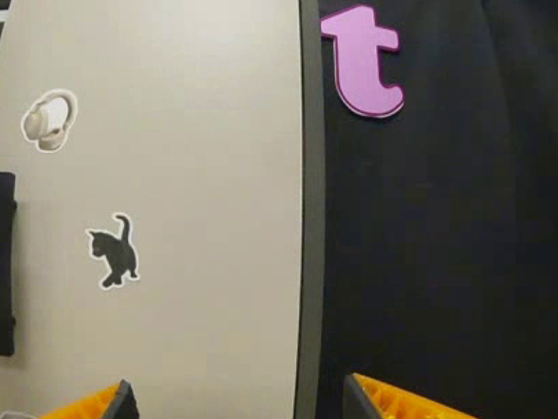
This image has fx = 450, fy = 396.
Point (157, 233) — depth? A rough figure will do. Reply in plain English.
The camera sees point (157, 233) at a depth of 0.30 metres.

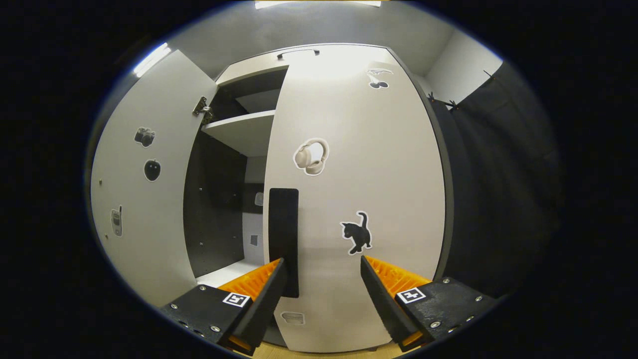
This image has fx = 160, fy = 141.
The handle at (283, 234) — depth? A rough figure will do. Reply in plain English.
The camera sees the handle at (283, 234) at a depth of 0.15 metres.

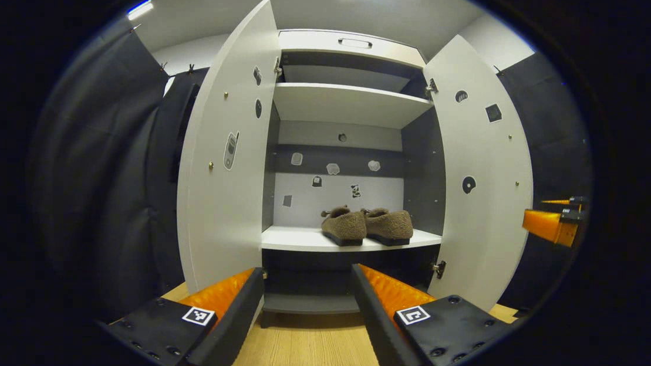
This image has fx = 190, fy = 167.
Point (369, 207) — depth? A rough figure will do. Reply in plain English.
The camera sees point (369, 207) at a depth of 0.80 metres.

